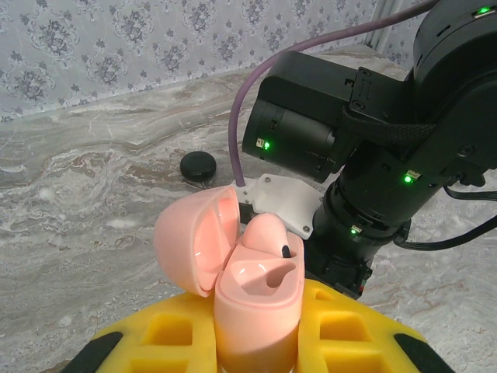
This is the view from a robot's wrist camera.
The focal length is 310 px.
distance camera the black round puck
Around 40.8 cm
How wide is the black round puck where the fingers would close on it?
Around 4.9 cm
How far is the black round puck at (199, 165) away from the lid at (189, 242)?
Around 34.8 cm
